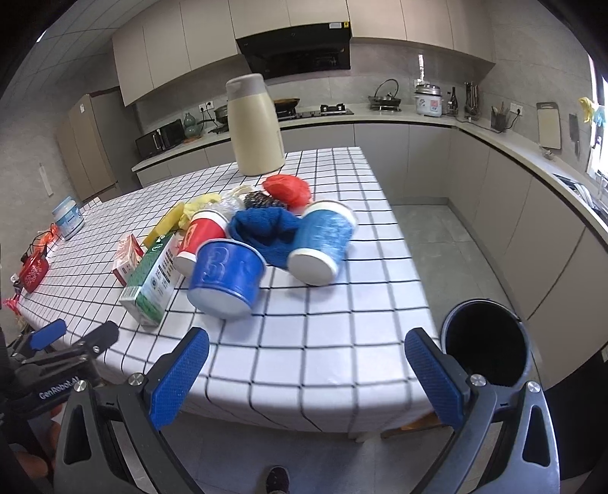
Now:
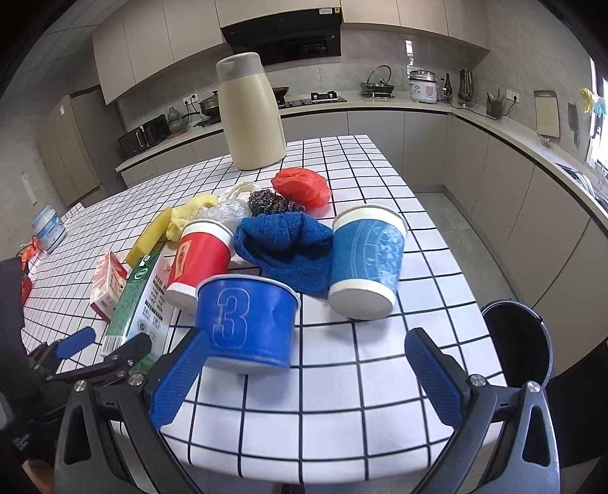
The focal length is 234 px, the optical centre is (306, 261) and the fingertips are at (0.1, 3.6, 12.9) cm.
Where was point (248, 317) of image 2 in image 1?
[225, 264]
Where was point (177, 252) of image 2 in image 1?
[186, 232]
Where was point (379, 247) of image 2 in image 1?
[325, 228]
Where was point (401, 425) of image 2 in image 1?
[333, 365]
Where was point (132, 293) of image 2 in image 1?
[149, 259]
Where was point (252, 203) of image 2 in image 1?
[246, 201]
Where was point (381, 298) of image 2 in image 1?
[322, 263]
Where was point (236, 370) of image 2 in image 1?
[218, 316]
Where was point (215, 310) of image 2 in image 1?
[205, 261]
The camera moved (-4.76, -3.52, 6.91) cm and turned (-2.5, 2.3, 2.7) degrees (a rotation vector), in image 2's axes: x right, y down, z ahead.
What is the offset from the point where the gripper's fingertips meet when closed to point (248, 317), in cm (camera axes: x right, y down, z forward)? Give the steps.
In image 1: (225, 264)
Lens distortion: small
With the camera's turn undone = (225, 264) rotated by (2.5, -2.3, -2.7) degrees = (214, 258)
Parallax in y = 258 - 317 = -59 px
Pixels from centre = 258 - 261 = -3 px
Depth = (focal length * move down - pixels from centre * move ahead) / parallax = (234 * (-3.52) - (-3) * 6.91) / (-59) = (-823.68 - (-20.73)) / (-59) = -802.95 / (-59) = 13.6 cm
Right of the camera ≈ -3.5 cm
Down from the camera ≈ 3.4 cm
Offset = (right, down, depth) - fingertips = (-3.5, 3.4, 13.6) - (0.1, 3.6, 12.9) = (-3.6, -0.2, 0.7) cm
Would closing now pinch that exact spot? maybe
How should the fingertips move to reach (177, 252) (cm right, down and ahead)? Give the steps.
In image 1: (186, 232)
Lens distortion: too large to triangulate
Depth ≈ 21.4 cm
Right of the camera ≈ -13.2 cm
Down from the camera ≈ -1.0 cm
Offset = (right, down, depth) - fingertips = (-13.2, -1.0, 21.4) - (0.1, 3.6, 12.9) = (-13.3, -4.6, 8.5) cm
Would closing now pinch that exact spot? no
